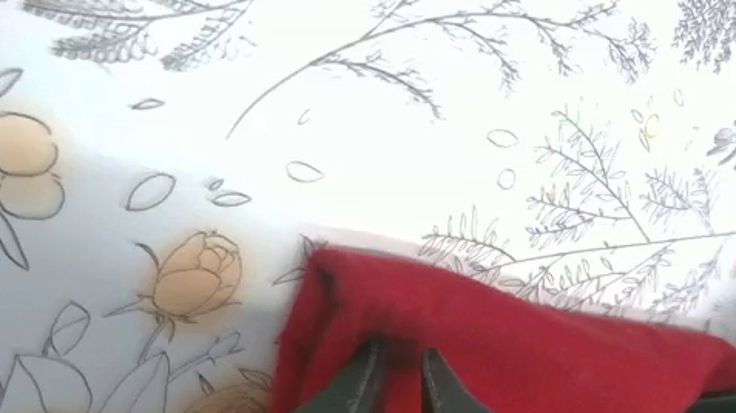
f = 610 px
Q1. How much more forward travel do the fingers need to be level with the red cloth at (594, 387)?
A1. 22 mm

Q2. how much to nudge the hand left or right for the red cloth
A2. 66 mm to the right

